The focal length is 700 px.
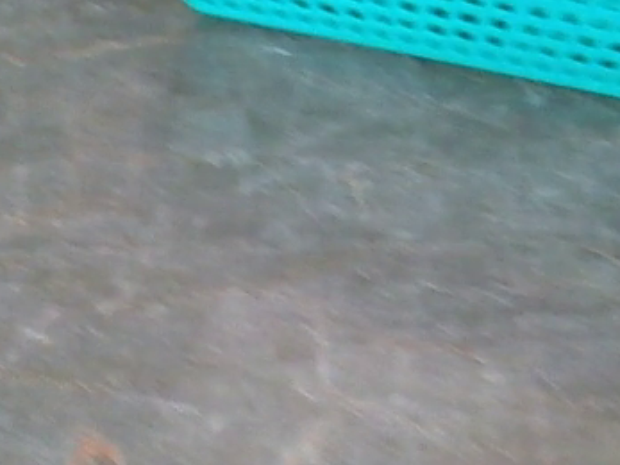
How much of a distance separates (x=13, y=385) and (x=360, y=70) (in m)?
0.186

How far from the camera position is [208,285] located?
0.270m

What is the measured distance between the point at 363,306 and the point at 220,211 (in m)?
0.068

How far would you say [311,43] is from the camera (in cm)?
30.6

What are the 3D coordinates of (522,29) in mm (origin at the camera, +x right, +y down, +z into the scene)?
(72, -68, 240)

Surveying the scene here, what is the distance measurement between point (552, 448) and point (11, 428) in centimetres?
19.5

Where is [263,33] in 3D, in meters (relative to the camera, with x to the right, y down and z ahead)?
(-0.020, -0.086, 0.310)

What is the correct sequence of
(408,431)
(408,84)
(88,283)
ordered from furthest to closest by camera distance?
(408,84), (88,283), (408,431)

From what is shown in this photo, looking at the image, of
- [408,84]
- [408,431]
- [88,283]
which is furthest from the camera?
[408,84]

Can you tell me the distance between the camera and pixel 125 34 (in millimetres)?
315

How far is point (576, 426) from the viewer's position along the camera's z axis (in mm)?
243

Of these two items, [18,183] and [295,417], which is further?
[18,183]

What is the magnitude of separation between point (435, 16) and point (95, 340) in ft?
0.561

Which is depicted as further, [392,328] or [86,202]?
[86,202]

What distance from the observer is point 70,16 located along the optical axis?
0.320m

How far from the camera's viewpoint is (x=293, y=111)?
0.296 metres

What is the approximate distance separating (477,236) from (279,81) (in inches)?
4.17

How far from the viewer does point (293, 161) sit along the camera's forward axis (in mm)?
287

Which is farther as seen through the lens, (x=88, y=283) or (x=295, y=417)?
(x=88, y=283)

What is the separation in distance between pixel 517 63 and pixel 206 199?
0.132m

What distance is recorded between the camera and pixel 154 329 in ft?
0.869

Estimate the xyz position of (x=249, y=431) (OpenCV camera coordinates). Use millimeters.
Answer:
(-22, 72, 249)

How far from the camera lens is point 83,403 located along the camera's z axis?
0.256 meters
